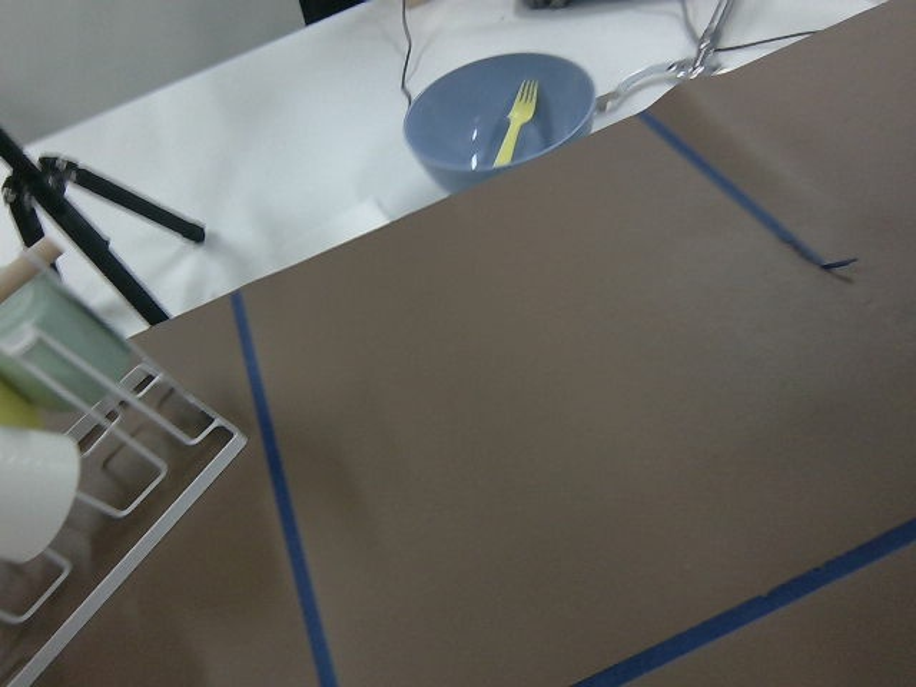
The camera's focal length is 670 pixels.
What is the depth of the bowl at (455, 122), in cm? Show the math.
Real size ≈ 18.9 cm
Edges: (413, 151), (585, 73)
Size in the image = √((585 - 413)² + (151 - 73)²) = 189 px
Depth = focal length × real size / size in the image = 670 × 18.9 / 189 = 67.0 cm
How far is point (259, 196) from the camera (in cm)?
82.8
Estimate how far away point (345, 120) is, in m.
0.89
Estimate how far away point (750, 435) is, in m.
0.40
